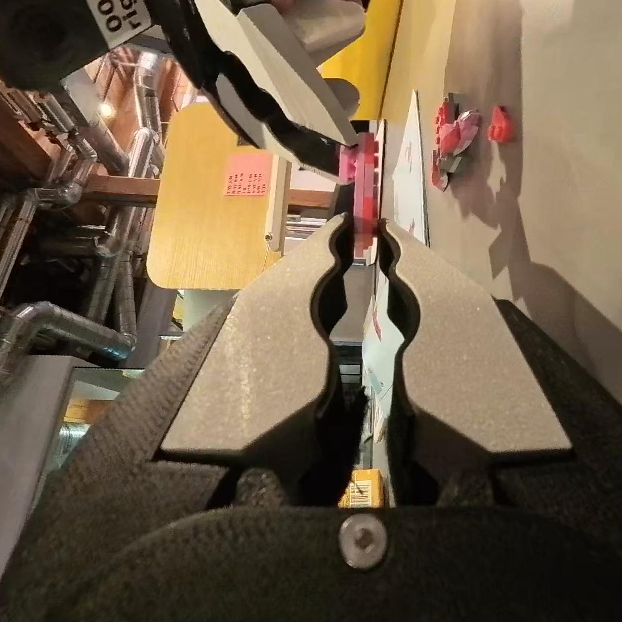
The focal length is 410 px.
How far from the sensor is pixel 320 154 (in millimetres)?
170

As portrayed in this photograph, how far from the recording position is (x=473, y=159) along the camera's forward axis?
0.654 feet

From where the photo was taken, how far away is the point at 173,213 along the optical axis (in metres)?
0.71

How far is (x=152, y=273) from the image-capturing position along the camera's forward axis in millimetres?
710

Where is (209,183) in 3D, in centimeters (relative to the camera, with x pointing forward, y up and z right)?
(69.9, 22.3, -16.5)

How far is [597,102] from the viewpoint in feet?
0.33

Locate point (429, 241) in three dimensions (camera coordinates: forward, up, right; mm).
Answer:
(287, 54, 89)

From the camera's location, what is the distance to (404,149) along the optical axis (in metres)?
0.40

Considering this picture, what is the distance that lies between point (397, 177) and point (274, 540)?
0.44 meters

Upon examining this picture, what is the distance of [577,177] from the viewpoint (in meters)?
0.11

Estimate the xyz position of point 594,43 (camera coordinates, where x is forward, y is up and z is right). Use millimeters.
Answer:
(100, 79, 83)

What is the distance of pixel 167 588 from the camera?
0.05 m

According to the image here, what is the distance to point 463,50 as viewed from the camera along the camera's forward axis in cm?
21.8
